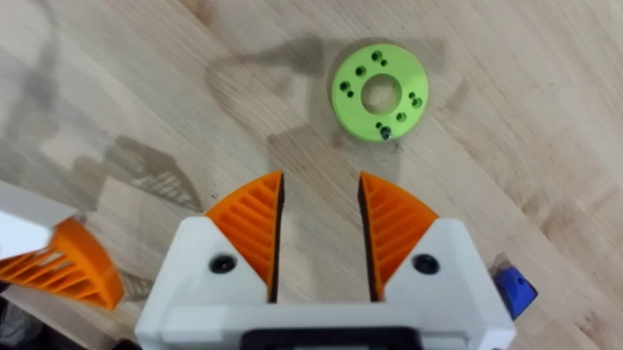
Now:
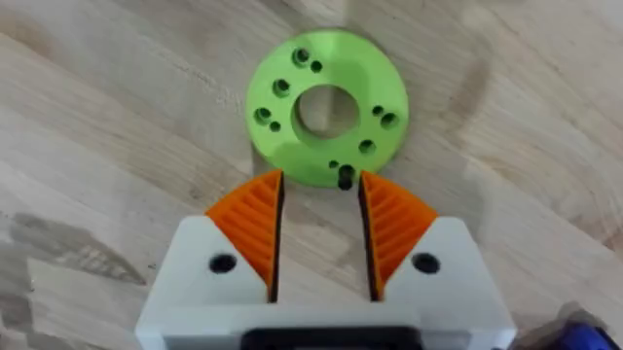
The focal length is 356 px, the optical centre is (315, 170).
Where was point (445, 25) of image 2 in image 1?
[450, 57]
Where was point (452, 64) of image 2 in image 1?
[450, 80]
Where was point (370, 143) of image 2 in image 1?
[403, 115]
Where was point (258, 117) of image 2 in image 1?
[342, 86]
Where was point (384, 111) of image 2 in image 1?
[415, 96]
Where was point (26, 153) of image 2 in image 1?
[155, 88]
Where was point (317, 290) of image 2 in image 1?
[337, 229]
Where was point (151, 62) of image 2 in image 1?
[275, 43]
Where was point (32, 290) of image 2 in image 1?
[95, 209]
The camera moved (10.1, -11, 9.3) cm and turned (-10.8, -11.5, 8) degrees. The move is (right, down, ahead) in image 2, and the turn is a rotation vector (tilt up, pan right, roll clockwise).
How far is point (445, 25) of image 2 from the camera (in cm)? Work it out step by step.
In image 1: (450, 57)
Lens distortion: small
Without the rotation = (450, 57) rotated by (10.8, 11.5, -8) degrees = (531, -68)
Shift in y = -68 - 25 = -93 px
Pixels from centre = -68 - 170 = -238 px
Depth = (focal length · move down - pixels from centre · move ahead) / shift = (356 · (-11) - (-238) · 9.3) / (-93) = (-3916 - (-2213.4)) / (-93) = -1702.6 / (-93) = 18.3 cm
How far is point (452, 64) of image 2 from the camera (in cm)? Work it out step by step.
In image 1: (450, 80)
Lens distortion: small
Without the rotation = (450, 80) rotated by (10.8, 11.5, -8) degrees = (533, -38)
Shift in y = -38 - 64 = -102 px
Pixels from centre = -38 - 170 = -208 px
Depth = (focal length · move down - pixels from centre · move ahead) / shift = (356 · (-11) - (-208) · 9.3) / (-102) = (-3916 - (-1934.4)) / (-102) = -1981.6 / (-102) = 19.4 cm
